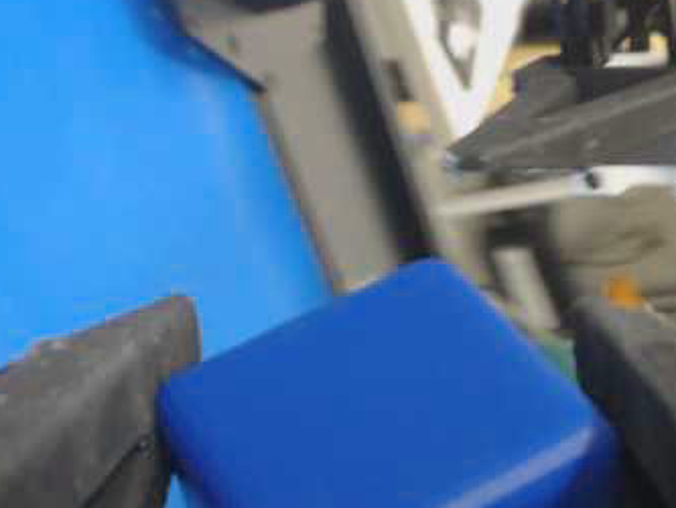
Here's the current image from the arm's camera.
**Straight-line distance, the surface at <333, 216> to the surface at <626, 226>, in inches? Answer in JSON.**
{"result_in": 90.1}

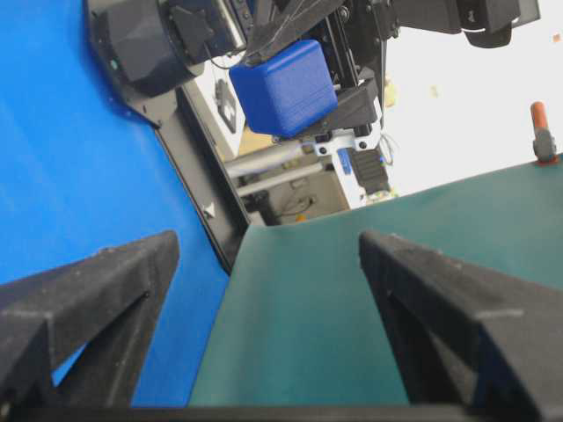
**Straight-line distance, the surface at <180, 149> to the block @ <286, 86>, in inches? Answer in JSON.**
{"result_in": 23.4}

